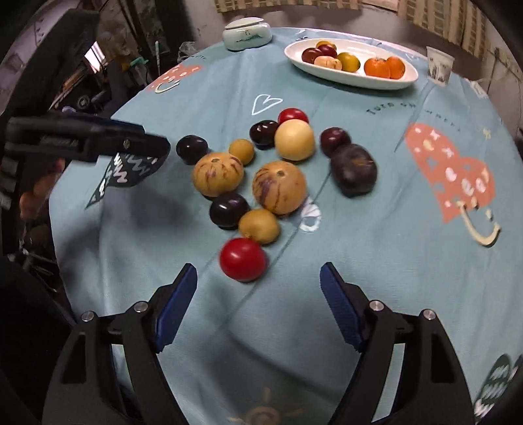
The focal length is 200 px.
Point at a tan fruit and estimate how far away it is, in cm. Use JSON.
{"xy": [218, 173], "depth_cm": 15.6}
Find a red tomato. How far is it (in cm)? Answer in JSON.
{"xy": [242, 259], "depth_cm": 12.5}
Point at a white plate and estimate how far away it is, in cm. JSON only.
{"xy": [365, 81], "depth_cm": 20.2}
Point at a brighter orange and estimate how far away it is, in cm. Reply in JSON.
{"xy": [375, 67], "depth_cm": 20.8}
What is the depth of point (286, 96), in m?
0.240
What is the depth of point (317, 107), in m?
0.218
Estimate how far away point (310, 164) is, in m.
0.180
